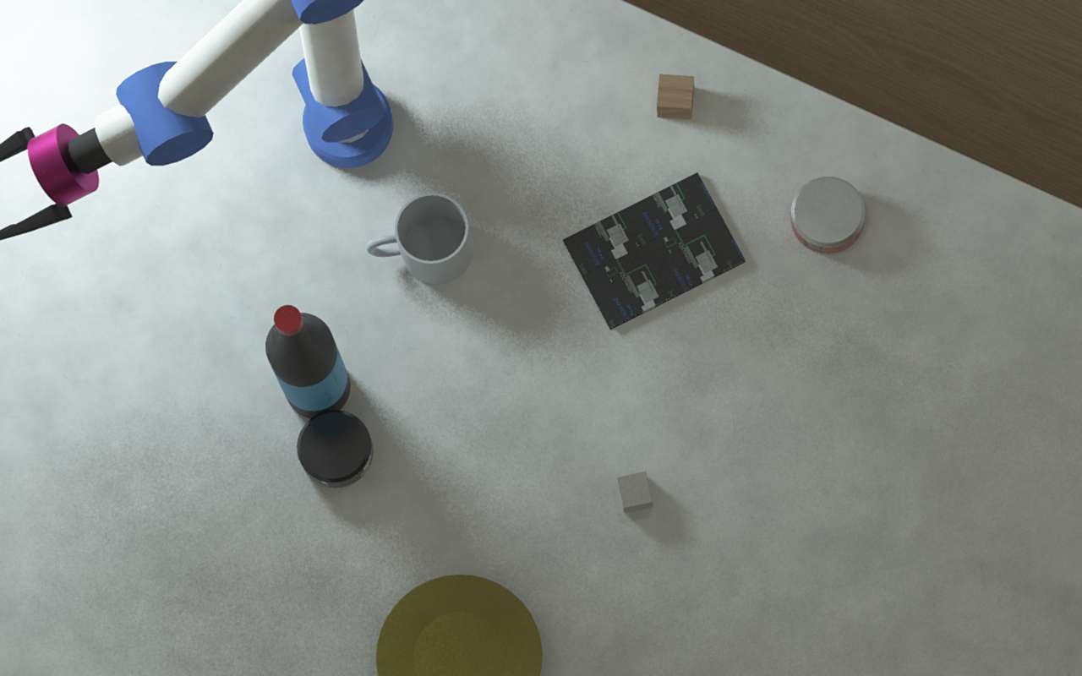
the can located at (827, 215), width
Use m. Number only. 0.08
Before I do anything, I need to know how wide the mug located at (429, 239) is. Use m. Number only. 0.10
I'm wondering how far the block located at (675, 96) is from the can located at (827, 215). Use m. Number only. 0.22
